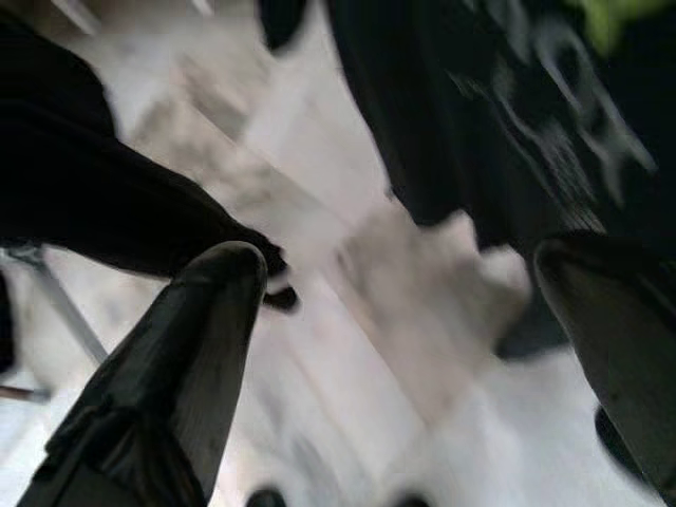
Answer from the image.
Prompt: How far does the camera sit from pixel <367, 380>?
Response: Approx. 0.679 m.

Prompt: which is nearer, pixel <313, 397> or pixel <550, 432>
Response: Pixel <550, 432>.

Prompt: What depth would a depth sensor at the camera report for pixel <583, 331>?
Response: Approx. 0.087 m.

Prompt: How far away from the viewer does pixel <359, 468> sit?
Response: Approx. 0.636 m.

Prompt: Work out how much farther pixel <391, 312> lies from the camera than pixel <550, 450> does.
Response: Approx. 0.133 m.

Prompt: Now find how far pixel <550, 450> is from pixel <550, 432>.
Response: Approx. 0.023 m.

